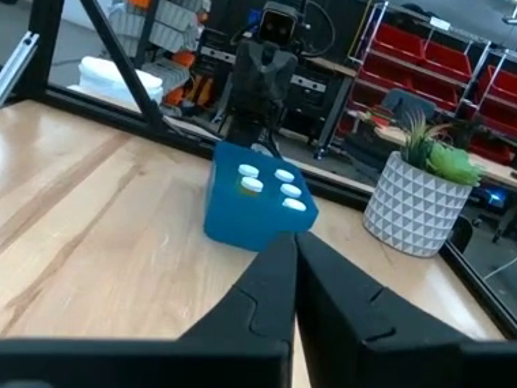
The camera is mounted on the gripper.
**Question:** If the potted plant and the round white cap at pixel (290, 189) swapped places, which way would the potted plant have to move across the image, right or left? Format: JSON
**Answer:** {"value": "left"}

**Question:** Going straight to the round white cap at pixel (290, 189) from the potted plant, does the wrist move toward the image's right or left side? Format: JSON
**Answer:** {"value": "left"}

